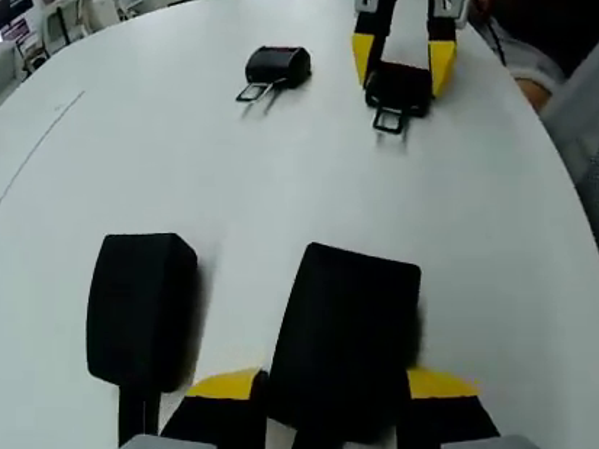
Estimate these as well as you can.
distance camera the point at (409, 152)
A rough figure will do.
7 in, roughly.
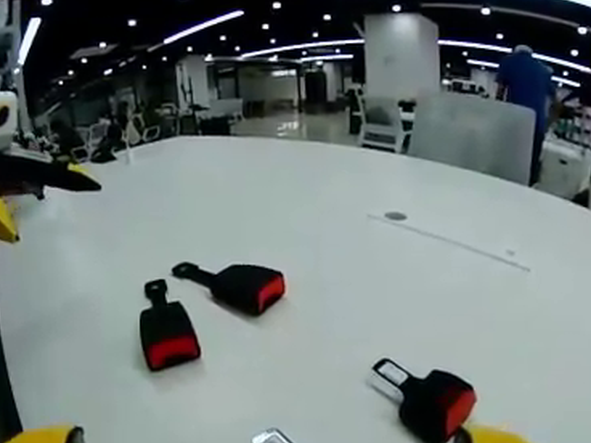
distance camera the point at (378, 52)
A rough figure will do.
194 in, roughly.
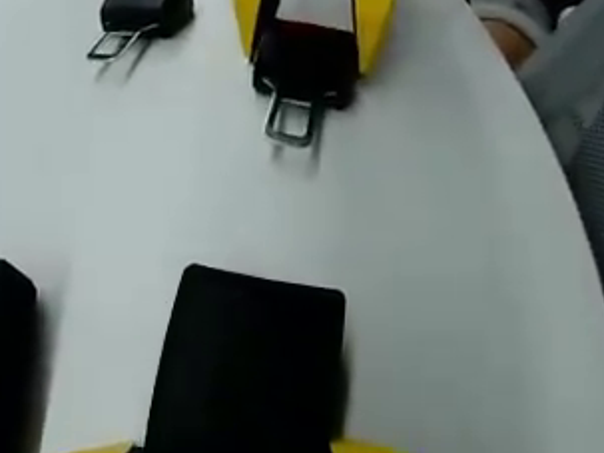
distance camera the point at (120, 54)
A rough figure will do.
8 in, roughly.
